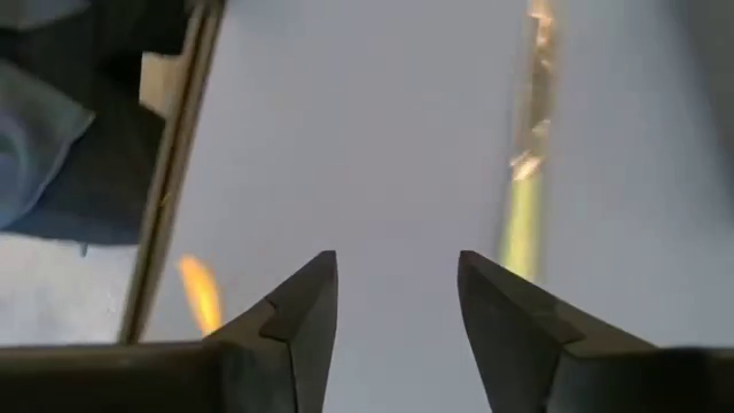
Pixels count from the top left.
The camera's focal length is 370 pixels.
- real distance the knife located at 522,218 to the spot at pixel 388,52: 5 in.
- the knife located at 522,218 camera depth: 9 in.
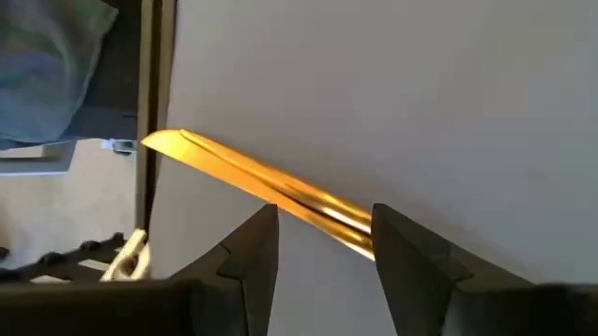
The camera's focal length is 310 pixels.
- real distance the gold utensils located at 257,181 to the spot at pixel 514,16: 5 in.
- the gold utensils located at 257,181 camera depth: 5 in.
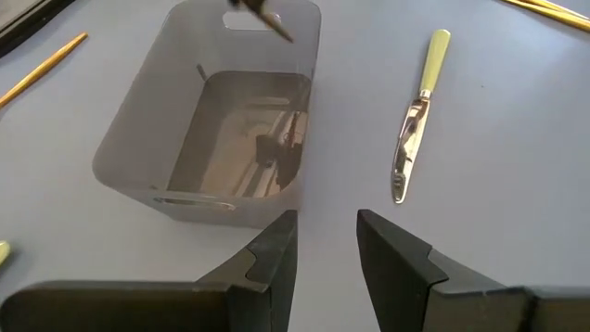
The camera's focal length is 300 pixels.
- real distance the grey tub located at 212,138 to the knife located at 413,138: 8 in.
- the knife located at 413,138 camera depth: 11 in.
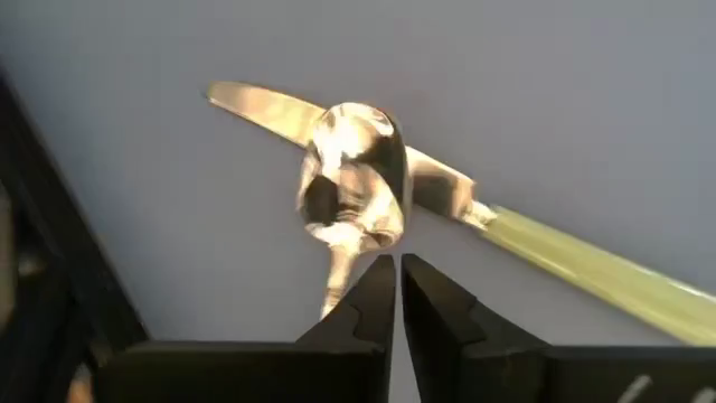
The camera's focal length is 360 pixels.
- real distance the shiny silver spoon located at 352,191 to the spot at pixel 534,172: 3 in.
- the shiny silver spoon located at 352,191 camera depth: 5 in.
